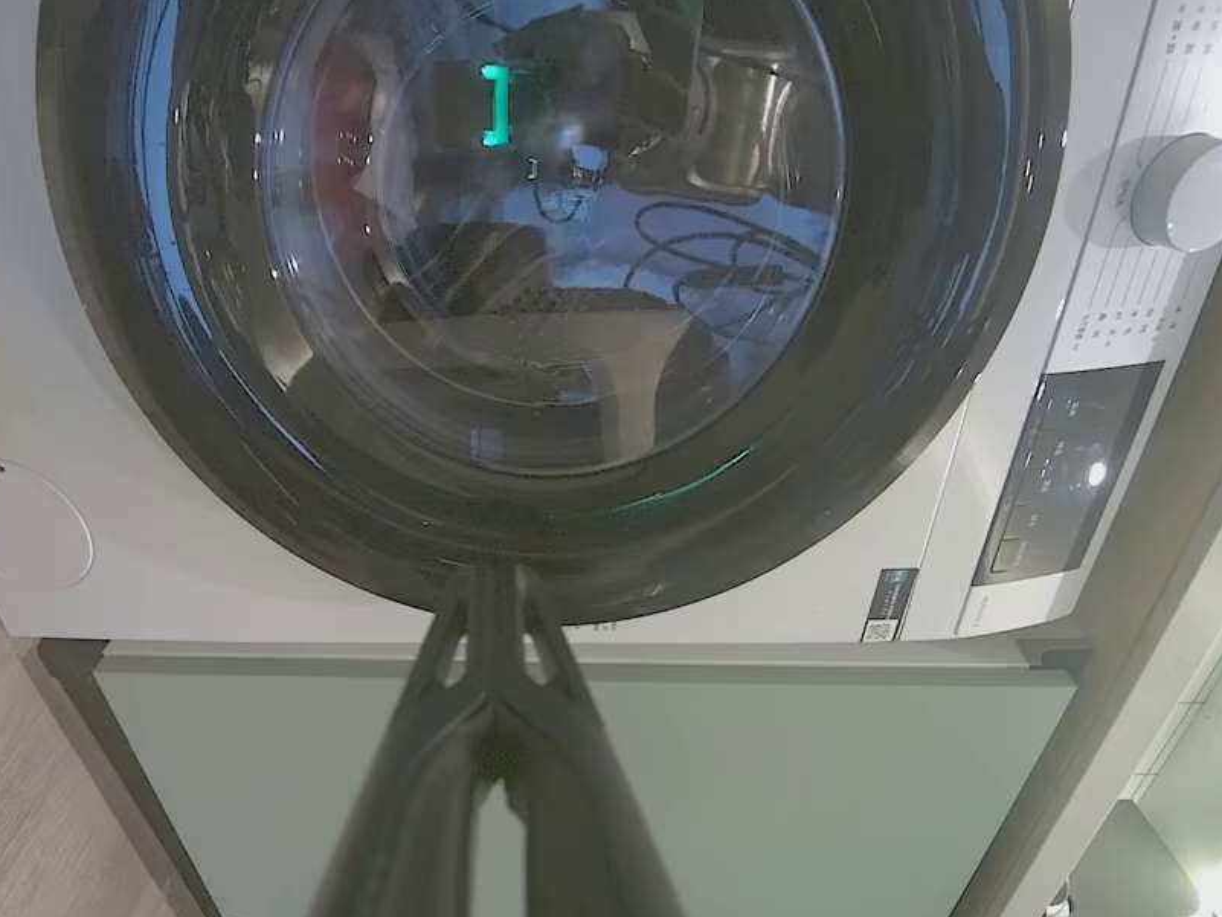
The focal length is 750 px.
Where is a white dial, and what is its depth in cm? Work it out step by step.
Location: (1193, 193)
Edge pixels: (1174, 249), (1204, 133)
Span in pixels = √((1204 - 1174)² + (249 - 133)²) = 120 px
Actual span ≈ 5.5 cm
Depth = focal length · actual span / span in pixels = 750 · 5.5 / 120 = 34.4 cm
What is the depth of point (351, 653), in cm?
60.0
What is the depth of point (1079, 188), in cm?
37.2
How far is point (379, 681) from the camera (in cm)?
58.7
